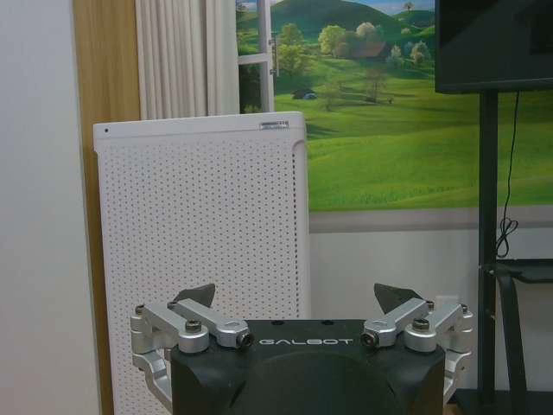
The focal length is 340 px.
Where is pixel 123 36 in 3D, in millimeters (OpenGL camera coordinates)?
(-534, 610, -1158)

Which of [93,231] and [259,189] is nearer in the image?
[259,189]

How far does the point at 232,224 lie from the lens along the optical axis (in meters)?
0.873

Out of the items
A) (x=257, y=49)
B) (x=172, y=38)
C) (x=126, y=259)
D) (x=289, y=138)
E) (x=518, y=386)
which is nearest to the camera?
(x=289, y=138)

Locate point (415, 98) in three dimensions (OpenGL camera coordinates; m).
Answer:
(0.521, 0.435, -1.283)

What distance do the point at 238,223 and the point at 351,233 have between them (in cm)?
62.7

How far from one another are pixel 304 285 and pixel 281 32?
1010mm

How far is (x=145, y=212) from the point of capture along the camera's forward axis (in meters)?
0.902

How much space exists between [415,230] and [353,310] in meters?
0.405

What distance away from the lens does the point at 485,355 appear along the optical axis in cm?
117.9

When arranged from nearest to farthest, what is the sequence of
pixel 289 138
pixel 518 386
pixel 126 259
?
pixel 289 138
pixel 126 259
pixel 518 386

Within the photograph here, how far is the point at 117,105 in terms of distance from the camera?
111.9 centimetres

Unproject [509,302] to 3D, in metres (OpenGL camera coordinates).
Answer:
(0.717, -0.274, -1.044)

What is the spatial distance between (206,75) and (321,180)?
23.12 inches

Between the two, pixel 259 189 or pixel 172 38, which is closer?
pixel 259 189

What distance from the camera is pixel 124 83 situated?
1.162 metres

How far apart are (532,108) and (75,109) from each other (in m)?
1.525

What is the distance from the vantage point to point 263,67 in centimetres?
134.9

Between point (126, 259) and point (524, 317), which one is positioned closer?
point (126, 259)

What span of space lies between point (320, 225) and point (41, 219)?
0.941 metres

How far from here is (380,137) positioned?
1.311 m

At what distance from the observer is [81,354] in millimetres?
980

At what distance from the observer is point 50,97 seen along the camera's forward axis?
36.76 inches
